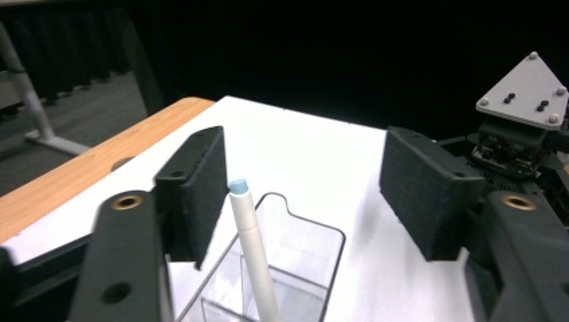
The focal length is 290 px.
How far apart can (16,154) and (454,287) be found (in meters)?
1.905

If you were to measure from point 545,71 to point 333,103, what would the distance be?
54.8 centimetres

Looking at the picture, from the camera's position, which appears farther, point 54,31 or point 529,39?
point 54,31

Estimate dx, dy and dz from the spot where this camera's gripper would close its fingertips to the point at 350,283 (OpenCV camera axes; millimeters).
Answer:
(56, 117, 159)

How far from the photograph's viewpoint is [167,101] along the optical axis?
1423mm

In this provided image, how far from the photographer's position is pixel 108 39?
220.8 centimetres

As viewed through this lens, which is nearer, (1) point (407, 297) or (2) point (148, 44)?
(1) point (407, 297)

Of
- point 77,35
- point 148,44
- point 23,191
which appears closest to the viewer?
point 23,191

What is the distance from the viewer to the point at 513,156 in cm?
24.4

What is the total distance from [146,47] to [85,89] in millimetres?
1188

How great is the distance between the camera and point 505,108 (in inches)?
8.79

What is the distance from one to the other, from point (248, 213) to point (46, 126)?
1.775 metres

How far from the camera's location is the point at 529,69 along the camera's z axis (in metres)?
0.237

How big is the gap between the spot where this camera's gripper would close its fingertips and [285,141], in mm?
348

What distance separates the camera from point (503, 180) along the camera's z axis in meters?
0.247

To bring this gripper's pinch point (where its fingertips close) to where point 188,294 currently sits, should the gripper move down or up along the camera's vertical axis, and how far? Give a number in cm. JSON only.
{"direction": "down", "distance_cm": 11.9}

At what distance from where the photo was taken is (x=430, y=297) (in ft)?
0.854

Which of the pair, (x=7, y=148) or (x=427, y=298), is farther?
(x=7, y=148)

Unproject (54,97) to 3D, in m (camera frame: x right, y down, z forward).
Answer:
(-1.537, -0.428, 1.928)

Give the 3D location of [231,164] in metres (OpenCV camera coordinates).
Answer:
(-0.073, 0.004, 0.400)

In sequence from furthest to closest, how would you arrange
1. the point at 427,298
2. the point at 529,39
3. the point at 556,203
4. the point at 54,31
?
the point at 54,31 > the point at 529,39 > the point at 427,298 > the point at 556,203

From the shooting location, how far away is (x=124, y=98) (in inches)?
81.72

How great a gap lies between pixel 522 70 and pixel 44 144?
1.908 m

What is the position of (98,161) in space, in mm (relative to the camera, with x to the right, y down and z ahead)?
(-264, 1, 412)

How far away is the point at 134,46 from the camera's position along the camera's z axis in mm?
1427

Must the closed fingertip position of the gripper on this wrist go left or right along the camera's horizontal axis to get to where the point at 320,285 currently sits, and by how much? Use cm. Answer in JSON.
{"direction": "right", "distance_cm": 2.7}

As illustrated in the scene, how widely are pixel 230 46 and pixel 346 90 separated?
40.3 centimetres
